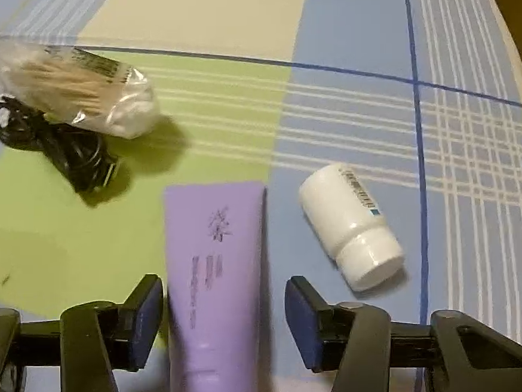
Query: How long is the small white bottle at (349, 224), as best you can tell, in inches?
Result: 2.0 in
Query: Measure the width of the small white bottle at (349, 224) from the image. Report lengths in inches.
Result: 1.0 in
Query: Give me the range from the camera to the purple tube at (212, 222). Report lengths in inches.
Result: 5.8 in
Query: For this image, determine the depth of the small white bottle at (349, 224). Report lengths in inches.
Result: 6.4 in
